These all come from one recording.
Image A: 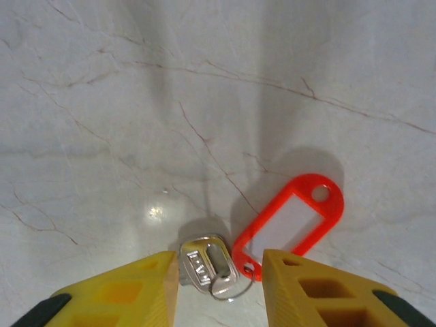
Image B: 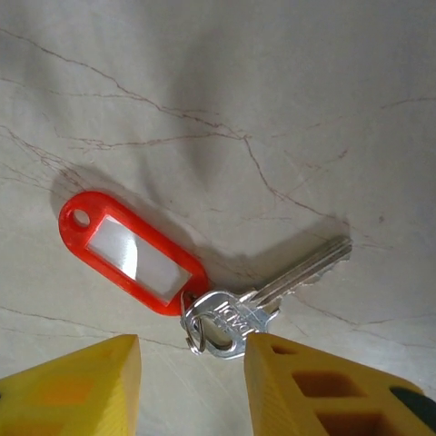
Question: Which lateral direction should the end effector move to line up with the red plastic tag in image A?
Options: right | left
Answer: right

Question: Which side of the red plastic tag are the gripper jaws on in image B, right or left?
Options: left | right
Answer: right

